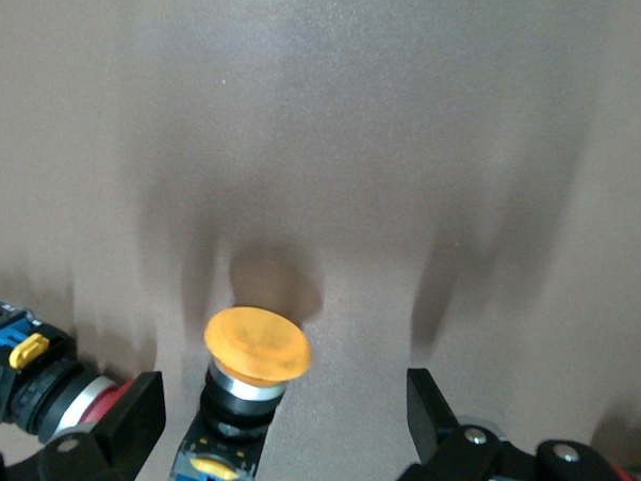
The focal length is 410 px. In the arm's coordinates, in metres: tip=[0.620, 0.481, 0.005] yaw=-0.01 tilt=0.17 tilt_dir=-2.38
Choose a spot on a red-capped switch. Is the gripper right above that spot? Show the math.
Red-capped switch: pixel (35, 380)
Going straight down, the gripper lands at: (286, 376)
Gap right in the image ≈ -0.089 m
Gap up in the image ≈ 0.008 m
Image right, in the arm's axes = (cos(yaw), sin(yaw)) = (cos(-0.01), sin(-0.01)) = (1.000, -0.010)
Image up, in the arm's axes = (-sin(yaw), cos(yaw)) = (0.010, 1.000)
Move = gap right * image right + gap up * image up = -0.089 * (1.000, -0.010) + 0.008 * (0.010, 1.000) = (-0.089, 0.009) m
Target = tip + move = (0.620, 0.481) + (-0.089, 0.009) = (0.531, 0.490) m
Length of the move = sqrt((-0.089)^2 + 0.009^2) = 0.089 m
Lined up (within 0.02 m)? 0.089 >= 0.02, so no
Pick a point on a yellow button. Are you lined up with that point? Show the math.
Yellow button: pixel (253, 352)
Going straight down, the gripper lands at: (286, 376)
Gap right in the image ≈ -0.005 m
Gap up in the image ≈ 0.026 m
Image right, in the arm's axes = (cos(yaw), sin(yaw)) = (cos(-0.01), sin(-0.01)) = (1.000, -0.010)
Image up, in the arm's axes = (-sin(yaw), cos(yaw)) = (0.010, 1.000)
Move = gap right * image right + gap up * image up = -0.005 * (1.000, -0.010) + 0.026 * (0.010, 1.000) = (-0.005, 0.026) m
Target = tip + move = (0.620, 0.481) + (-0.005, 0.026) = (0.615, 0.507) m
Length of the move = sqrt((-0.005)^2 + 0.026^2) = 0.026 m
Lined up (within 0.02 m)? 0.026 >= 0.02, so no
